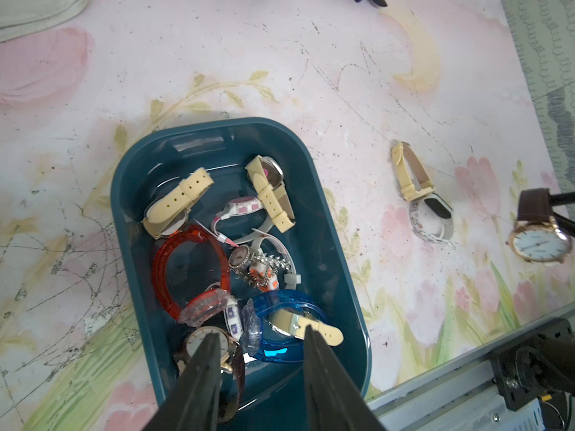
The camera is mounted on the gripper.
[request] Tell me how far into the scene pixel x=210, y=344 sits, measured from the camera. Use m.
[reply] 0.08 meters
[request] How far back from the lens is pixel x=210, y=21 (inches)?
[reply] 11 inches
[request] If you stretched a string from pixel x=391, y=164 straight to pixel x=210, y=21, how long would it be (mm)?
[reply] 293 millimeters
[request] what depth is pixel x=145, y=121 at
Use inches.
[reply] 9 inches
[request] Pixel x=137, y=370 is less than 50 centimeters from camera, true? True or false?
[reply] True
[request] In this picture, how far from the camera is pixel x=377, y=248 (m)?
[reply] 0.33 meters
